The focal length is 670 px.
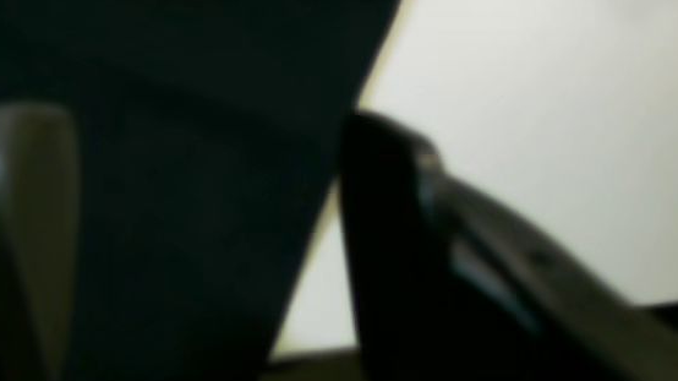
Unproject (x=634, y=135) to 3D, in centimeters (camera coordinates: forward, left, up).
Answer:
(23.1, -8.9, 1.7)

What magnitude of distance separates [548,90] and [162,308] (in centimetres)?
13.4

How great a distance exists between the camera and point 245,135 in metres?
0.175

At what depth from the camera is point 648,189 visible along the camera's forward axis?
23.0 centimetres

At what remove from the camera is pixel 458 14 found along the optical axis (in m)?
0.210

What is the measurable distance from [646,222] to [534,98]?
0.172 ft

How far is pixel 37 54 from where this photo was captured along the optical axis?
156 mm

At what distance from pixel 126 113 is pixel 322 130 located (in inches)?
2.08

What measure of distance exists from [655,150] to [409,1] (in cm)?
9.3

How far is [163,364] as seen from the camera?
159 mm

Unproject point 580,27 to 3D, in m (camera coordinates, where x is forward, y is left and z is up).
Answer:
(0.229, -0.073, 0.050)

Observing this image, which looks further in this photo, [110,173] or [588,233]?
[588,233]

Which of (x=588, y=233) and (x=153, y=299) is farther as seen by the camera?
(x=588, y=233)

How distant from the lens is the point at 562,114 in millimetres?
221

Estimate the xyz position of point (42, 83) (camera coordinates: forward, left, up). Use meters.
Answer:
(0.155, 0.073, 0.026)

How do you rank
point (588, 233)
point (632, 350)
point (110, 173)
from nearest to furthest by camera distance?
point (632, 350) < point (110, 173) < point (588, 233)

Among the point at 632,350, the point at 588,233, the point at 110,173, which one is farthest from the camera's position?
the point at 588,233

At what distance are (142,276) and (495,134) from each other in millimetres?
111

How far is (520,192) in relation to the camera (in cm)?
21.0

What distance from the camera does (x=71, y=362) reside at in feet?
0.493

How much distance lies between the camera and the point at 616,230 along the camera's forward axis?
0.731 feet

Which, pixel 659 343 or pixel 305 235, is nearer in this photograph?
pixel 659 343

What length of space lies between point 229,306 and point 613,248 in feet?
0.398
